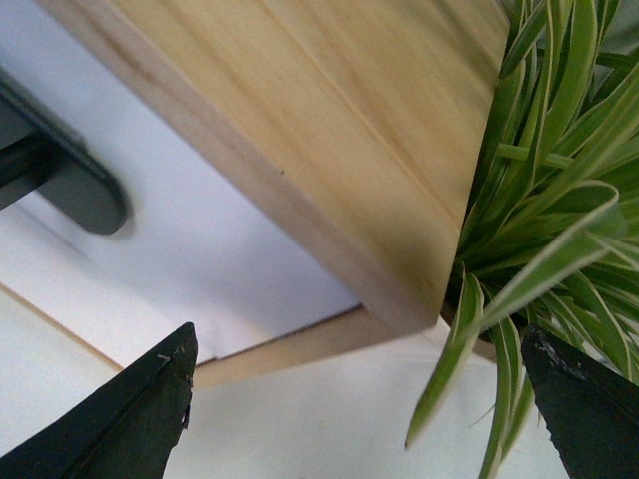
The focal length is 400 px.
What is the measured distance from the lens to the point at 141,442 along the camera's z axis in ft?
0.242

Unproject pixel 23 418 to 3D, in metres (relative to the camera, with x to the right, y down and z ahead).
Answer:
(-0.149, 0.087, 0.197)

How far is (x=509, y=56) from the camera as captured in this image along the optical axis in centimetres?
19.1

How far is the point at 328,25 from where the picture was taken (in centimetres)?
10.3

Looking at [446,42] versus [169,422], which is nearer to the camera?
[169,422]

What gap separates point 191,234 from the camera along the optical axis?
9.8cm

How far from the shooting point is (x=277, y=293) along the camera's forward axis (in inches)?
3.98

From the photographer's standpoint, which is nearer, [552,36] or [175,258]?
[175,258]

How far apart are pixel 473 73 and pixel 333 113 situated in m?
0.095

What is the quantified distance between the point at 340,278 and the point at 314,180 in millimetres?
22

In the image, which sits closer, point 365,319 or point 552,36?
point 365,319

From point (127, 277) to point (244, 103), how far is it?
0.085 metres

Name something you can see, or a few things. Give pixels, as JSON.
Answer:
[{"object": "striped green plant", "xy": [559, 200]}]

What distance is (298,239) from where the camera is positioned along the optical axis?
3.29 inches

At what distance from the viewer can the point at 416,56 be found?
0.129 metres

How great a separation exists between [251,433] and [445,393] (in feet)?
0.639

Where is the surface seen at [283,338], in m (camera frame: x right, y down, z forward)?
(-0.011, 0.027, 0.115)

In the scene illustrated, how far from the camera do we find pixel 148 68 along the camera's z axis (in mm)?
70
